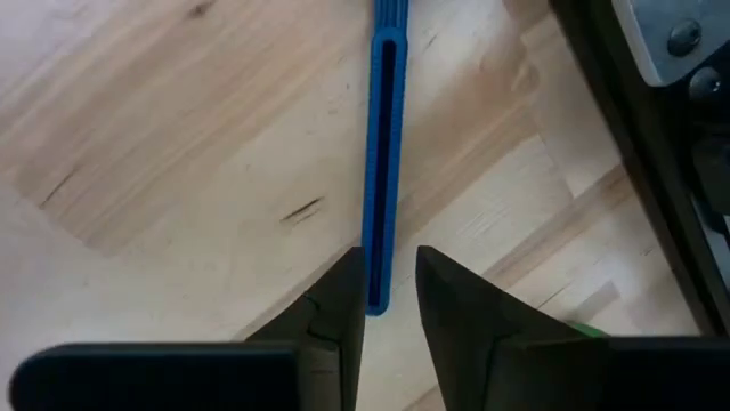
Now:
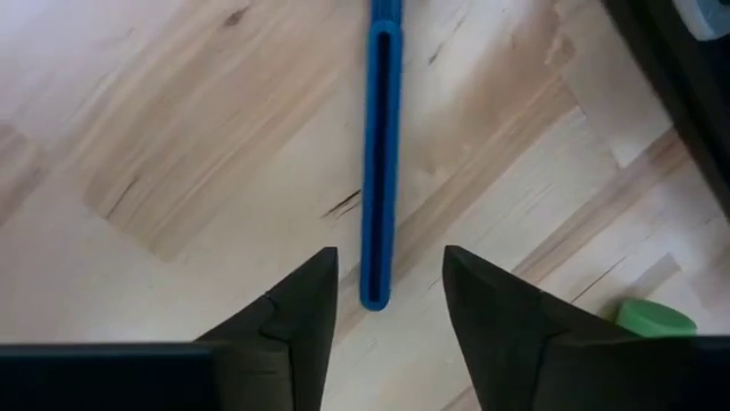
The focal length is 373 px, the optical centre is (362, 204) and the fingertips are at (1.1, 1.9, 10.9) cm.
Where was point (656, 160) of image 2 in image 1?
[607, 190]
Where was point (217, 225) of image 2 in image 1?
[166, 223]
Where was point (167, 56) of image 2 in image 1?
[121, 43]
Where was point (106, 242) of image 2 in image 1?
[38, 232]
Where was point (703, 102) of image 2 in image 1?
[649, 142]
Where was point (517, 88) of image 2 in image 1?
[482, 111]
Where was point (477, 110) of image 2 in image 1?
[443, 128]
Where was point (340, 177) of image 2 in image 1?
[301, 183]
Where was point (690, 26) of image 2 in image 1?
[642, 71]
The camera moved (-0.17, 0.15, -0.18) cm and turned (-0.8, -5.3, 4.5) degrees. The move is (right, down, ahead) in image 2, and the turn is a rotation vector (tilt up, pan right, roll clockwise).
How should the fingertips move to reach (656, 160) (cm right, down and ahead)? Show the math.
Same point in image 1: (607, 190)
Lens distortion: small
Without the rotation = (607, 190) rotated by (0.8, 5.3, -4.5) degrees = (658, 162)
Parallax in x = 658 - 656 = 2 px, too small to triangulate
Depth ≈ 12.8 cm
Right of the camera ≈ 10.3 cm
Down from the camera ≈ -1.5 cm
Offset = (right, down, depth) - fingertips = (10.3, -1.5, 12.8) - (1.1, 1.9, 10.9) = (9.2, -3.4, 1.9) cm
Between the fingers? no
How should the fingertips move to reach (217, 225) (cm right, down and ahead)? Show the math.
Same point in image 1: (166, 223)
Lens distortion: small
Without the rotation = (166, 223) rotated by (0.8, 5.3, -4.5) degrees = (210, 230)
Parallax in x = 210 - 217 = -7 px, too small to triangulate
Depth ≈ 11.6 cm
Right of the camera = (x - centre x) × depth / focal length = (217 - 362) × 11.6 / 373 = -4.5 cm
Down from the camera = (y - centre y) × depth / focal length = (225 - 204) × 11.6 / 373 = 0.7 cm
Offset = (right, down, depth) - fingertips = (-4.5, 0.7, 11.6) - (1.1, 1.9, 10.9) = (-5.6, -1.2, 0.7) cm
Between the fingers? no
